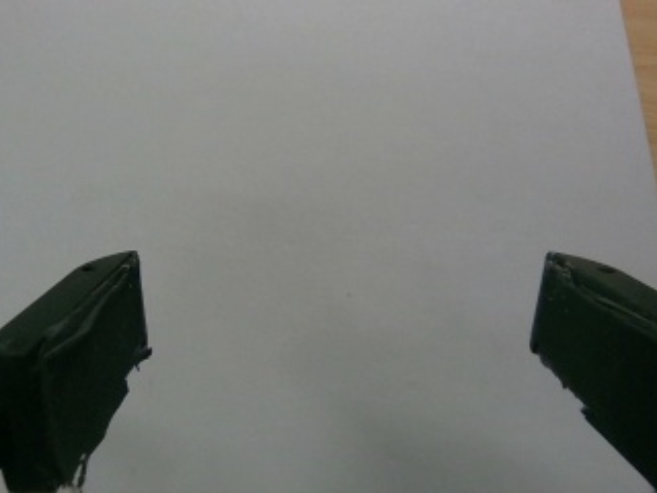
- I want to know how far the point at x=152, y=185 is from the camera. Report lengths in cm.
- 19.6 cm
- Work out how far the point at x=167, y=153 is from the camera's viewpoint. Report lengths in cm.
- 20.8 cm
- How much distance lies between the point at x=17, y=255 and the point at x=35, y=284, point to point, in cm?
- 1.8 cm
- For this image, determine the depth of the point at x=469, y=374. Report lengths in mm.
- 154 mm
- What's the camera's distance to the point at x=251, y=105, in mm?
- 230 mm
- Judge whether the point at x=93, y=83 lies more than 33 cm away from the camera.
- No
